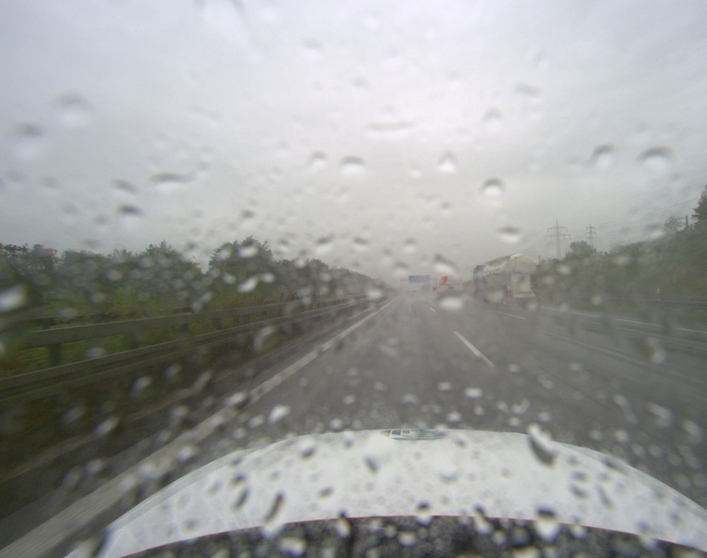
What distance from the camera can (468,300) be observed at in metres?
28.2

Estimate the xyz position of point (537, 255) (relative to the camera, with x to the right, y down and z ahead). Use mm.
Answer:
(12658, -1611, 24495)

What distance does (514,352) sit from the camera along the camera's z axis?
24324 millimetres

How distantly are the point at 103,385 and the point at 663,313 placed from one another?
2124 centimetres

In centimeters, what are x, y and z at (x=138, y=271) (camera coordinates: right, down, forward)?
(-2212, -67, 4359)

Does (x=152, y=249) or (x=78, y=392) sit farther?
(x=152, y=249)

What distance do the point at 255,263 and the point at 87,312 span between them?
67556 millimetres

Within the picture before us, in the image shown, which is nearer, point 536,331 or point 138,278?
point 536,331

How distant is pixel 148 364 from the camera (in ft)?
20.4

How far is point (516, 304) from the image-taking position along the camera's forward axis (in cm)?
2429

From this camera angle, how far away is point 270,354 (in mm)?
10058

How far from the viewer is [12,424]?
4482 millimetres

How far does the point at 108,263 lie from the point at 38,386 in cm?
4241

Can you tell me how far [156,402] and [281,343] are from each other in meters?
5.72

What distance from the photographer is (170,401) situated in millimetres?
6014

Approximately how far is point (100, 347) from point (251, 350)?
3.20 meters

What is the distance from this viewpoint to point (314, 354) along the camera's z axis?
9211 millimetres

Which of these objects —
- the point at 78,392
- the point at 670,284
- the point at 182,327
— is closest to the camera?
the point at 78,392

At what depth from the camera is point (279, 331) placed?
42.3ft

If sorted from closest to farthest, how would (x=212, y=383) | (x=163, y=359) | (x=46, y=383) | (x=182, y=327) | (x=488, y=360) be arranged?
(x=46, y=383) < (x=163, y=359) < (x=212, y=383) < (x=488, y=360) < (x=182, y=327)

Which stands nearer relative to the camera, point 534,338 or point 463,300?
point 534,338

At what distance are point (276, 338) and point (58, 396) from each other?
19.8ft

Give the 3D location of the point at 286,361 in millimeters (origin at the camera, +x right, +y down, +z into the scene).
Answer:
(-1332, 1727, 8220)
